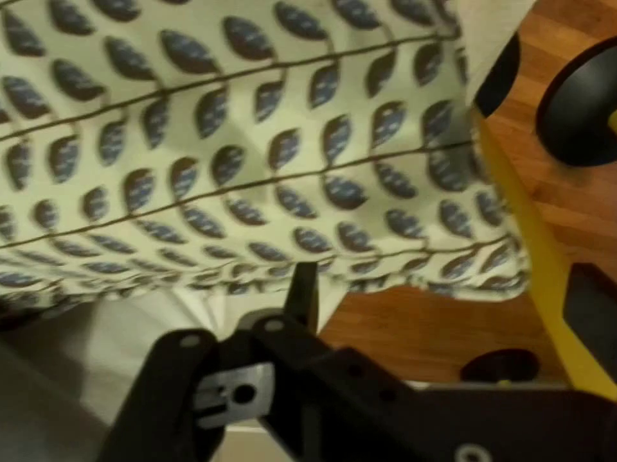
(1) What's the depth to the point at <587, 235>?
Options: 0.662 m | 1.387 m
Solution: 1.387 m
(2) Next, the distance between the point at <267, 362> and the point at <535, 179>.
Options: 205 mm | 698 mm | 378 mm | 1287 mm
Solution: 1287 mm
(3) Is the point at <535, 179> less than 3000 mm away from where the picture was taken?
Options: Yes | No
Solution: Yes
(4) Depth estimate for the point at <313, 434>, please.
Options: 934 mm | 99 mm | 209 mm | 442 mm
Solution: 99 mm
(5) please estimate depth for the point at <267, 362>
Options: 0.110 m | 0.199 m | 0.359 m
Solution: 0.110 m
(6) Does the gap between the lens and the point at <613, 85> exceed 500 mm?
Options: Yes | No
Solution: Yes
